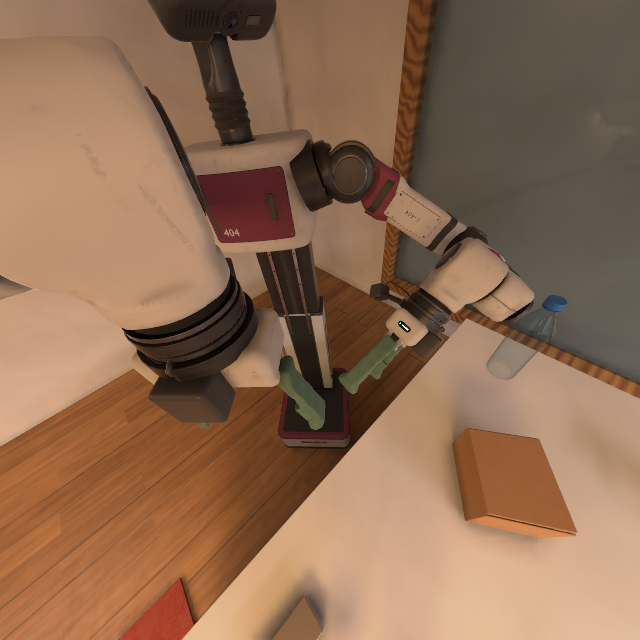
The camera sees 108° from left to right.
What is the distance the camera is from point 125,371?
6.307ft

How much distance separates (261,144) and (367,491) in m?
0.741

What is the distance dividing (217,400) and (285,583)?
1.831 feet

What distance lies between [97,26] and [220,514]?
243.9 cm

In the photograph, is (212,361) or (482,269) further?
(482,269)

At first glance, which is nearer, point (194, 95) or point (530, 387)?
point (530, 387)

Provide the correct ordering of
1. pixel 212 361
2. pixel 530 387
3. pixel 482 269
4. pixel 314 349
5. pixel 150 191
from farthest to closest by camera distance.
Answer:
pixel 314 349 → pixel 530 387 → pixel 482 269 → pixel 212 361 → pixel 150 191

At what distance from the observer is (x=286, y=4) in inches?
54.61

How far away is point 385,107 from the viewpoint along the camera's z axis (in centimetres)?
129.4

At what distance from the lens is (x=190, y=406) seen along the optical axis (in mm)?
125

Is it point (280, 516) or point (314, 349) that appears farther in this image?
point (280, 516)

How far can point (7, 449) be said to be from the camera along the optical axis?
1579 mm

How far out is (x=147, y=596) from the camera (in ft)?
3.400

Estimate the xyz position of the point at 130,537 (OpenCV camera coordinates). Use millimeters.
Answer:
(-967, 1110, 1185)

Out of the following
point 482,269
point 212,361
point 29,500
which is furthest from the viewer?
point 29,500

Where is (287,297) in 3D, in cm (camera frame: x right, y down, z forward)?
(-12.3, -8.5, 87.7)

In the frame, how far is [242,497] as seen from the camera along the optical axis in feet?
4.109

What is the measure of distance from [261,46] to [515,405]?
237.1 cm

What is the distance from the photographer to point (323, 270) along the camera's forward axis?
2665mm

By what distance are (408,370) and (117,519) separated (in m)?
1.909

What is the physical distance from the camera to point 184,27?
0.969 ft

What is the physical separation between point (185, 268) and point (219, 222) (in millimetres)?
471

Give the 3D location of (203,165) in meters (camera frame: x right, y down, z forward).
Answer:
(-0.212, -0.281, 0.423)
